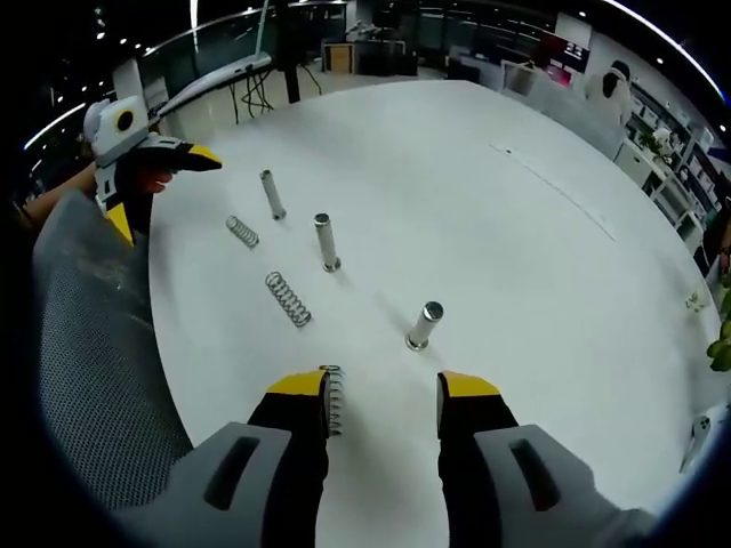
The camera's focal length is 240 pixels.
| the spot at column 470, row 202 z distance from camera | 27.2 cm. |
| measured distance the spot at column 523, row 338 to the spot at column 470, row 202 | 17.2 cm. |
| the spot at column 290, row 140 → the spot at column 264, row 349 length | 36.1 cm. |
